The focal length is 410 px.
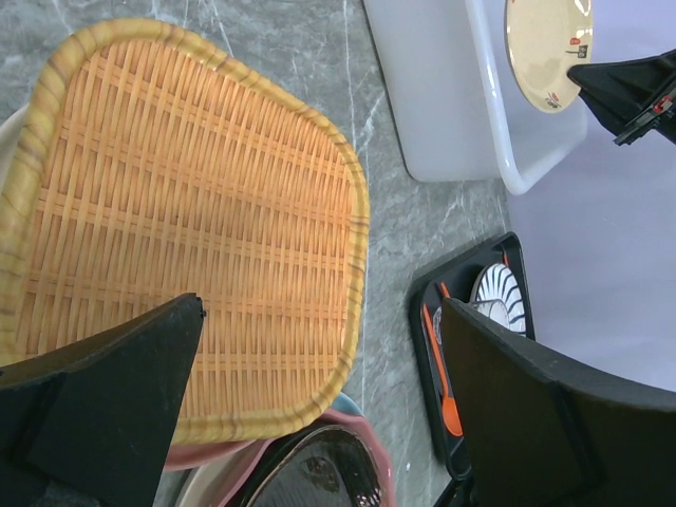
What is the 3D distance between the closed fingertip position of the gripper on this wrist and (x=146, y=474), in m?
0.073

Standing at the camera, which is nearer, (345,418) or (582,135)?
(345,418)

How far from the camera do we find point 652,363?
69.3 centimetres

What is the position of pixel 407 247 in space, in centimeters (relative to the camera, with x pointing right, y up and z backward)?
(8.0, 1.0, -46.8)

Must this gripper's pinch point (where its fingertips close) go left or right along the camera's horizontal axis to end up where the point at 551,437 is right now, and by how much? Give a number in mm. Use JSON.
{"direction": "right", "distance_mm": 44}

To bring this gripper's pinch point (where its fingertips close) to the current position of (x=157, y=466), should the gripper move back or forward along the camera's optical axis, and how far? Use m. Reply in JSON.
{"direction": "back", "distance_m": 0.035}

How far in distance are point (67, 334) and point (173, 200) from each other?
0.258ft

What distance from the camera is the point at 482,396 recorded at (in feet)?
0.346

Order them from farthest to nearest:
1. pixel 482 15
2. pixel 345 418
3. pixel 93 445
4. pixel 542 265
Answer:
1. pixel 542 265
2. pixel 482 15
3. pixel 345 418
4. pixel 93 445

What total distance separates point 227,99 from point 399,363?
320mm

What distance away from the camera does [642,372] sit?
2.317ft

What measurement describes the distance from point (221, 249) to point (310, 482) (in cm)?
17.9

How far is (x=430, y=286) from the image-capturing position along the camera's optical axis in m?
0.462

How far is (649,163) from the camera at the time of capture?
0.616 metres

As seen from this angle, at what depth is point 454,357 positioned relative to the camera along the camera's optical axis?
129mm

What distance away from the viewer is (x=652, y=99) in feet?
1.300

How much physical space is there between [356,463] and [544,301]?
1.939ft

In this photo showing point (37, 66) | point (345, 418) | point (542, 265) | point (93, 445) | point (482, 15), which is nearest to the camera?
point (93, 445)

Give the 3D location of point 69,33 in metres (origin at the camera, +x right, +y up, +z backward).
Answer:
(-0.149, 0.124, -0.228)

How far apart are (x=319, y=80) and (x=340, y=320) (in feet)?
0.756

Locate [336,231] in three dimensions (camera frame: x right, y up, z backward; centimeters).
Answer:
(0.0, 1.6, -28.0)

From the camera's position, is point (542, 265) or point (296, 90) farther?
point (542, 265)

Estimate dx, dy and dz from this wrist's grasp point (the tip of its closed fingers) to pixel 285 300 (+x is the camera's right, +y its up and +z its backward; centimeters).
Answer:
(-2.5, -0.9, -10.4)

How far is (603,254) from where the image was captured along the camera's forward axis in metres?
0.687

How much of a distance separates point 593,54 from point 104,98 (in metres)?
0.706

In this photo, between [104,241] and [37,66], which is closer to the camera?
[104,241]

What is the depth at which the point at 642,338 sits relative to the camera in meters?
0.690
